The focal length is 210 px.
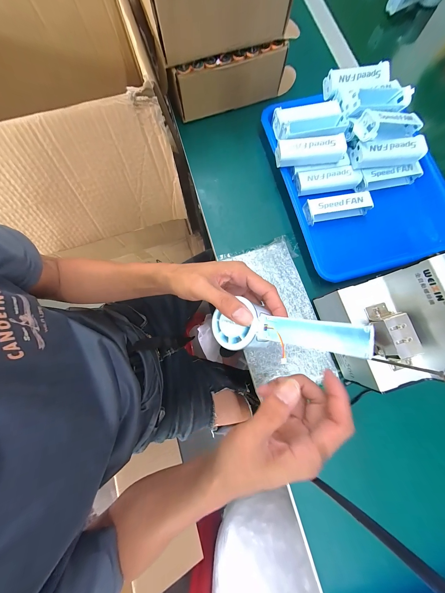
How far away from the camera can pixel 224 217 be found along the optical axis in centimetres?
36.7

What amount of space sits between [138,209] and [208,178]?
13.8 cm

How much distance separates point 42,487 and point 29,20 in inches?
30.33

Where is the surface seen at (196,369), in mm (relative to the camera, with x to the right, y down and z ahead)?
(-67, 190, 535)

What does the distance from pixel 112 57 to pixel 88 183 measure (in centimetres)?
46.5

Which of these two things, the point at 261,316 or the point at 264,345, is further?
the point at 264,345

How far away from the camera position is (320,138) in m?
0.314

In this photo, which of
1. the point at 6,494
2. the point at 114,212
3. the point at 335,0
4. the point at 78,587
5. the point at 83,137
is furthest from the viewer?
the point at 335,0

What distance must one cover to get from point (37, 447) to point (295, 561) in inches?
25.67

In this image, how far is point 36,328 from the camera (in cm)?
24.3

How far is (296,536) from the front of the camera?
517mm

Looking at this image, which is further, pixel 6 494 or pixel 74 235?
pixel 74 235

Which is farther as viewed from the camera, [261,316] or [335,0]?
[335,0]

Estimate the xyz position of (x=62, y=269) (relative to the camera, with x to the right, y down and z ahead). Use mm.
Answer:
(-256, -43, 328)

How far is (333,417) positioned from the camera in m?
0.180

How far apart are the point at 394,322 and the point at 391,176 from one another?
273 mm

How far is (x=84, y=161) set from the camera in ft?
0.994

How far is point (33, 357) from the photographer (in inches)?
8.89

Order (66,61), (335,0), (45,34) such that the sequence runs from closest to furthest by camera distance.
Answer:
(45,34) → (66,61) → (335,0)

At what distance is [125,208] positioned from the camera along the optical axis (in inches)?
14.13

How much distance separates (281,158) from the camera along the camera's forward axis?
1.042 feet

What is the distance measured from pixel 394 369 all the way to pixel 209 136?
471 mm

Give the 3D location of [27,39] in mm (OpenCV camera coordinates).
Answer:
(-395, -520, 416)
